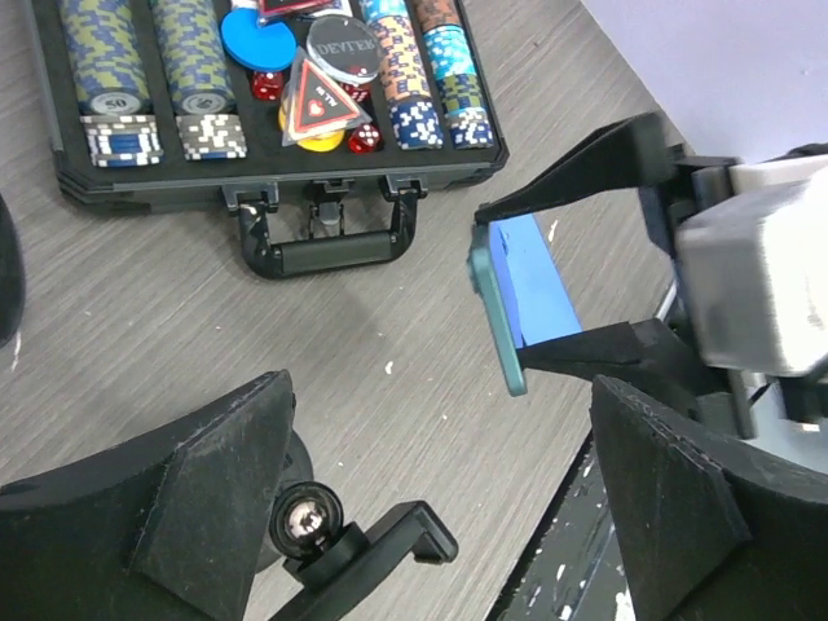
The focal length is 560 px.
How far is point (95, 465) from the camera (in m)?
0.083
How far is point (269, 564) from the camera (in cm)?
36.3
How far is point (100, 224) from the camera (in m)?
0.368
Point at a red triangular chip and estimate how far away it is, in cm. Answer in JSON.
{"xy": [325, 106], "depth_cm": 40.8}
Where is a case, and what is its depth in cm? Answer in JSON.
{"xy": [286, 175], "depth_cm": 38.5}
